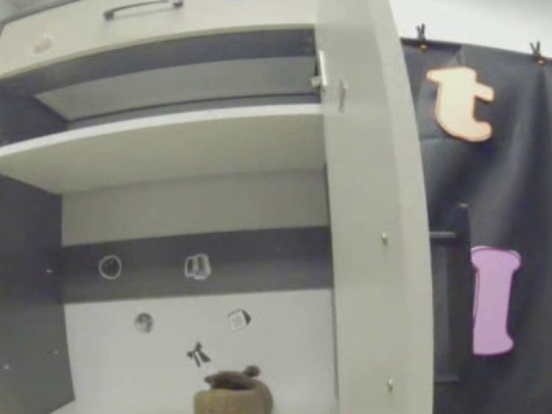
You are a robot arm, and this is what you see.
Need depth of the spot at pixel column 364, row 162 from the camera. I need it in cm. Just the number. -> 30.8
The spot at pixel column 401, row 149 — depth, in cm? Just the number. -> 23.0
From this vantage point, how far off is the spot at pixel column 254, row 273, in cm? Just the number. -> 75.8
Depth estimate for the spot at pixel column 307, row 320, please. I need it in cm. Just the number. -> 73.3
Could you estimate how far the spot at pixel column 154, row 293 is from the camera, in cm? Just the number. -> 74.7
From the spot at pixel column 307, row 320, how far is the spot at pixel column 364, row 162, in cm? Just the number. -> 49.9
